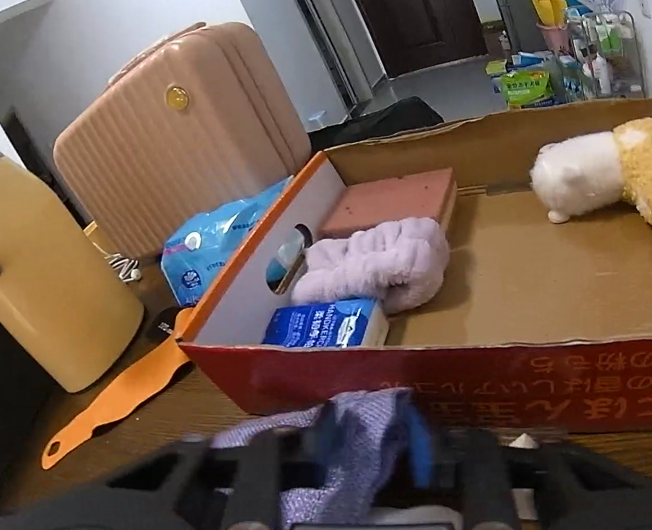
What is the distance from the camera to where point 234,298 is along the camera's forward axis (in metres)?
0.254

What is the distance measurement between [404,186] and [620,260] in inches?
6.83

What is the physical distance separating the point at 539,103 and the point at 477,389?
2571 mm

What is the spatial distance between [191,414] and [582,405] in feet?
0.828

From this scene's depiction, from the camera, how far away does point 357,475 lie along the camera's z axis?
0.118 metres

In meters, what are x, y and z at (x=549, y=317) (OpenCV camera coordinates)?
(0.121, 0.027, 0.203)

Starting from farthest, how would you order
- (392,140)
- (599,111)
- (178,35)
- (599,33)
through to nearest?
(599,33) > (178,35) > (392,140) > (599,111)

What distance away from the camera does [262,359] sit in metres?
0.185

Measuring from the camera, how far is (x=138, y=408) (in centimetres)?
31.4

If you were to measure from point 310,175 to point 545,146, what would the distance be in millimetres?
187

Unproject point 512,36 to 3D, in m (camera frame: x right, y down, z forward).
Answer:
(1.179, -1.573, 2.284)

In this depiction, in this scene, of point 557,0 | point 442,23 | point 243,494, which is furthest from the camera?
point 442,23

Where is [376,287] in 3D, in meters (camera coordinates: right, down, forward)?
(0.029, 0.013, 0.240)

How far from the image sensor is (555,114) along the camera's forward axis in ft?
0.848

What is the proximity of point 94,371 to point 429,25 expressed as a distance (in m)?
4.514

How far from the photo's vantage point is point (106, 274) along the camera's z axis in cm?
40.5

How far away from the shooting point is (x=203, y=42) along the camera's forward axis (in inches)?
14.52

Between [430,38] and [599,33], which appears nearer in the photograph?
[599,33]

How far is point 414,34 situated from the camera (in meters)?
3.912

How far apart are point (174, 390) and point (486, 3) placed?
453.4 centimetres

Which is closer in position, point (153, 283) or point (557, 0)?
point (153, 283)

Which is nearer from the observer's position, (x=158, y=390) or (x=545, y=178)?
(x=545, y=178)

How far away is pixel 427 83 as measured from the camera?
362.9cm
